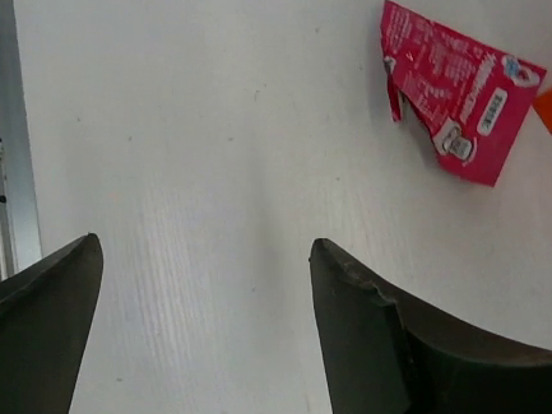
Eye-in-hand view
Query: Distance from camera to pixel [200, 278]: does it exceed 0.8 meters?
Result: no
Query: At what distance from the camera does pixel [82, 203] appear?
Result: 31.5 centimeters
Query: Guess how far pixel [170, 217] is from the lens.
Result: 31.4 centimeters
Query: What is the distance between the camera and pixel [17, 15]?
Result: 32.4 centimeters
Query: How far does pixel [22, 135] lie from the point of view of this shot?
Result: 32.2 centimeters
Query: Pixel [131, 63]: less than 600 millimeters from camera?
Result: yes
